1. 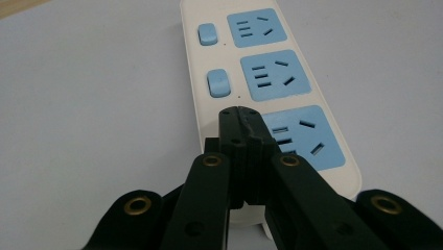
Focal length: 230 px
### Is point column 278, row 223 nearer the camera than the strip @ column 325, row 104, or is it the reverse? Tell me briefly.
Point column 278, row 223 is nearer the lens.

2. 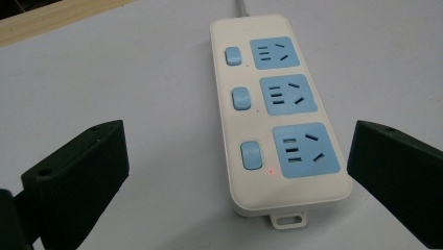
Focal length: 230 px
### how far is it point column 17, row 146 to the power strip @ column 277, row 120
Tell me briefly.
That's roughly 205 millimeters.

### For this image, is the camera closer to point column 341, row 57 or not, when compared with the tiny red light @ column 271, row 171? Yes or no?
no

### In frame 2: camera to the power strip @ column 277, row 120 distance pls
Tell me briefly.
Roughly 149 millimeters.

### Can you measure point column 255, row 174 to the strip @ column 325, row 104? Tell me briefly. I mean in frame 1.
That's roughly 66 millimeters.

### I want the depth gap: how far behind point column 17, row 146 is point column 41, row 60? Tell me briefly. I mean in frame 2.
Point column 41, row 60 sits 48 millimeters further back.

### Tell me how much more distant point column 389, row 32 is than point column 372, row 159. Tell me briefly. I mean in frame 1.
49 millimeters farther.

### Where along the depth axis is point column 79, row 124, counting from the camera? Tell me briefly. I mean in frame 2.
Somewhere near 189 millimeters.

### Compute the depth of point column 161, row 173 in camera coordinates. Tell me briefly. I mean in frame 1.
It's about 137 millimeters away.

